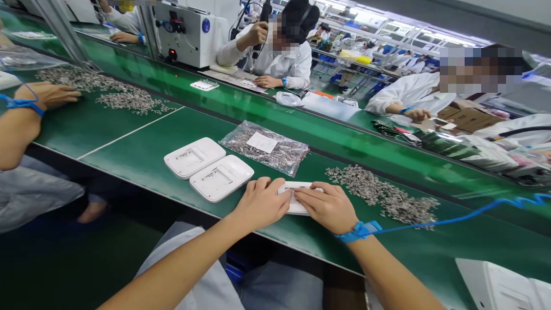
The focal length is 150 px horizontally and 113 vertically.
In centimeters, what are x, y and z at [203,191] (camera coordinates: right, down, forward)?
(-15.4, 10.3, 31.4)

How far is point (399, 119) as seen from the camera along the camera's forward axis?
45.42 inches

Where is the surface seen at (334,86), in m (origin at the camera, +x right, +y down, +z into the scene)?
(1.462, -2.269, 3.998)

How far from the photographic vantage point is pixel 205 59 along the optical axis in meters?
0.718

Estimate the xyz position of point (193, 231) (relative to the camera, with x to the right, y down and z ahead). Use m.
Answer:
(-0.221, 0.273, 0.399)

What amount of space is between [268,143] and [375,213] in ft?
1.248

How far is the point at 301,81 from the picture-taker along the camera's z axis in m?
0.973

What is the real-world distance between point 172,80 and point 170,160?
0.841 m

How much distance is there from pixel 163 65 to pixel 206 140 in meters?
0.798

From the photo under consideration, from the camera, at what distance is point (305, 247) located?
34.2 cm

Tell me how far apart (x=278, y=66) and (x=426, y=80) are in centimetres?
87.6

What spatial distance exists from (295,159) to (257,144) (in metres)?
0.127

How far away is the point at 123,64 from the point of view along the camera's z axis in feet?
3.118

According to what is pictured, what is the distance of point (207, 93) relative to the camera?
92.9 cm

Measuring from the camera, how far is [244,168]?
0.355 m

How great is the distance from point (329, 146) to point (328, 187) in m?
1.158

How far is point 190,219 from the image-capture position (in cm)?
43.9

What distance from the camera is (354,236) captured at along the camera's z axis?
304mm
